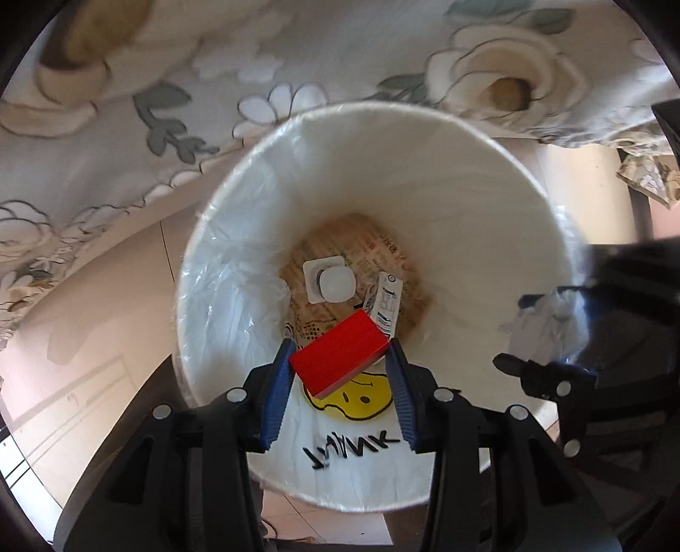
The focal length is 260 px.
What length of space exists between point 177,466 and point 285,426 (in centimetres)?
12.9

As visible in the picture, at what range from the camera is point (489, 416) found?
0.227 ft

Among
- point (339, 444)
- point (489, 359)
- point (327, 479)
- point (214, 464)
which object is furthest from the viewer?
point (489, 359)

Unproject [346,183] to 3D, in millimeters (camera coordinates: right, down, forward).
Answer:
(2, -76, 191)

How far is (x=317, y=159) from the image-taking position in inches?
5.21

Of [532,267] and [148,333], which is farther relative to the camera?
[148,333]

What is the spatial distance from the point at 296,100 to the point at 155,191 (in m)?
0.080

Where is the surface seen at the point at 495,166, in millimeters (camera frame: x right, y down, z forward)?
(91, -69, 126)

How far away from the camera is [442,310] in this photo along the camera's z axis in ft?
1.021

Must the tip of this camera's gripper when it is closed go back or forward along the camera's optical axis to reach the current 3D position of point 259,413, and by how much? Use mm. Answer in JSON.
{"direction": "back", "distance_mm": 57}

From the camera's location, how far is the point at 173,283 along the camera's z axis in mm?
366

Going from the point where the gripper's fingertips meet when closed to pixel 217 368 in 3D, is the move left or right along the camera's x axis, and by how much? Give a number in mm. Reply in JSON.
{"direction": "left", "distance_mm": 68}

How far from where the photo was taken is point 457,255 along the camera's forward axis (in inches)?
10.10

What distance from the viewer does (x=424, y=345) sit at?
12.23 inches

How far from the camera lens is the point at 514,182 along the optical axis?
12.7 centimetres

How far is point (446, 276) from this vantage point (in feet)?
0.967

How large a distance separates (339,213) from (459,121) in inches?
8.27

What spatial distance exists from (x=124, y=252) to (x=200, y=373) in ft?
1.353

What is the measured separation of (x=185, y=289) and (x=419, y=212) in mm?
227

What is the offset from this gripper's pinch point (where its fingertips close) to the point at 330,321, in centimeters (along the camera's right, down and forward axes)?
(-1.8, 2.2, 24.1)

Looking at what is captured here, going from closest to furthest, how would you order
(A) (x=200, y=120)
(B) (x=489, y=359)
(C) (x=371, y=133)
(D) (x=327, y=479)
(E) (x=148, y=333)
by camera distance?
(A) (x=200, y=120) < (C) (x=371, y=133) < (D) (x=327, y=479) < (B) (x=489, y=359) < (E) (x=148, y=333)

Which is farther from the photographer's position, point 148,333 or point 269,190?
point 148,333

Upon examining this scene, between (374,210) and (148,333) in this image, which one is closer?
(374,210)

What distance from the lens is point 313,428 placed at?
0.190m

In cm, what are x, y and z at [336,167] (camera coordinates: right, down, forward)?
(-0.4, -7.3, 15.4)

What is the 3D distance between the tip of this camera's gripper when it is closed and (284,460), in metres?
0.088

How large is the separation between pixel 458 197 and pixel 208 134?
179 millimetres
